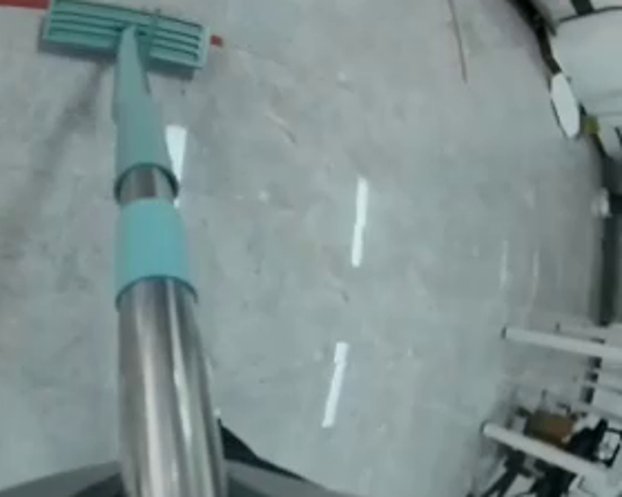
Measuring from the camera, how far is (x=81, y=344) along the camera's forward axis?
0.51 m

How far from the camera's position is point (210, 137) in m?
0.71

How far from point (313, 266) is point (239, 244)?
8.46 inches

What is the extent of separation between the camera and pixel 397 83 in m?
1.15

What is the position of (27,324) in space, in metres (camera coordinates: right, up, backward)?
(-0.503, -0.130, -0.448)

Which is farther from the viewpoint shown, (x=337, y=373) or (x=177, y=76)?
(x=337, y=373)

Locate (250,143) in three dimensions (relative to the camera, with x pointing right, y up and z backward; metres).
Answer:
(-0.126, 0.243, -0.774)

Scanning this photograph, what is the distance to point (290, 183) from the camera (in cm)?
84.1

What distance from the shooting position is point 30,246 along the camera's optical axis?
1.509 feet

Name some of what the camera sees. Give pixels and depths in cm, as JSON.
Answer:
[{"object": "metal handle", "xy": [163, 388], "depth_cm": 7.0}]

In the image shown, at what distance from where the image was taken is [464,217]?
136.5 cm

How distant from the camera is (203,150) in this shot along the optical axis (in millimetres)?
699

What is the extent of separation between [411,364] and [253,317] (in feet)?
2.14

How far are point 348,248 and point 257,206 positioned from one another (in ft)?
0.98

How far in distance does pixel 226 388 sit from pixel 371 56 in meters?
1.06

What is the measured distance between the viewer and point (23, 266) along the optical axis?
45.0cm

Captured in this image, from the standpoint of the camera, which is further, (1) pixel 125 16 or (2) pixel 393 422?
(2) pixel 393 422

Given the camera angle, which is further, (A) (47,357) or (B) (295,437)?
(B) (295,437)
